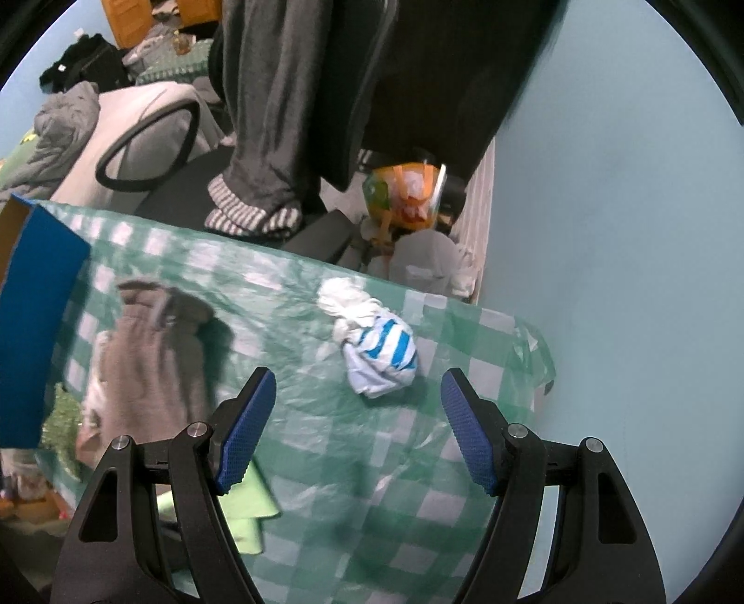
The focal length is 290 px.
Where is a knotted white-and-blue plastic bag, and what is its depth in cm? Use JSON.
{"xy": [375, 340], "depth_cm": 18.2}
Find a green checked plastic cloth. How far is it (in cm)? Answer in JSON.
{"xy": [383, 516], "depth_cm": 18.1}
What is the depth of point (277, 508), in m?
0.18
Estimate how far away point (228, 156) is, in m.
0.56
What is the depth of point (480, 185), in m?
0.76
